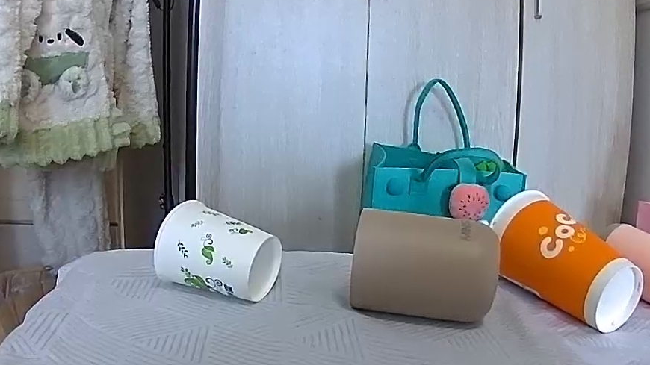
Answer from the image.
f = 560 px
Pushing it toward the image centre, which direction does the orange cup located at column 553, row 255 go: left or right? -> Left
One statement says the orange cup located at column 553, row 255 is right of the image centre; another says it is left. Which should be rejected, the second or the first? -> The second
